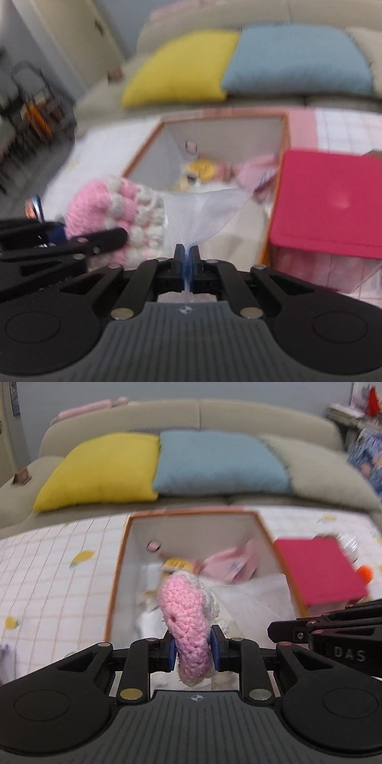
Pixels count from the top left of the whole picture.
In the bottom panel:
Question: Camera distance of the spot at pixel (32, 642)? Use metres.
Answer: The distance between the lens and the spot at pixel (32, 642) is 0.303 metres.

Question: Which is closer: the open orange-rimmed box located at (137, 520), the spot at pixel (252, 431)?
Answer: The open orange-rimmed box located at (137, 520) and the spot at pixel (252, 431) differ in depth, and the closer of them is the open orange-rimmed box located at (137, 520).

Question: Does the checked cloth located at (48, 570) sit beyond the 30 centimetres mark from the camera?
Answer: Yes

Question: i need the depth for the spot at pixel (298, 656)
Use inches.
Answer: Along the camera's viewing axis, the spot at pixel (298, 656) is 3.2 inches out.

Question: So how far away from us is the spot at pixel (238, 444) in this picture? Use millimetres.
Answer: Looking through the camera, the spot at pixel (238, 444) is about 663 millimetres away.

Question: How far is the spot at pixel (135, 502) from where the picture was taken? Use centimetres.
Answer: The range from the camera to the spot at pixel (135, 502) is 59.7 centimetres.

